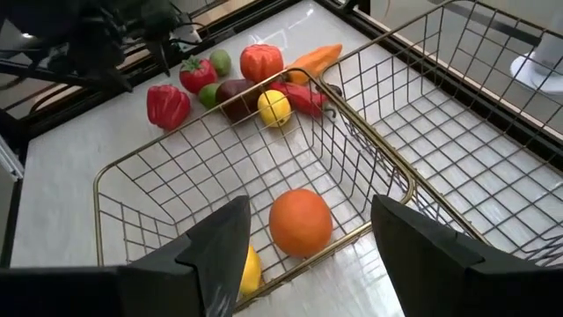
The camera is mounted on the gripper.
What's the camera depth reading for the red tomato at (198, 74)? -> 21.0 inches.
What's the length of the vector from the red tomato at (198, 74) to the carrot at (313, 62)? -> 8.4 inches.
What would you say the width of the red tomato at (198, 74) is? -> 2.5 inches.
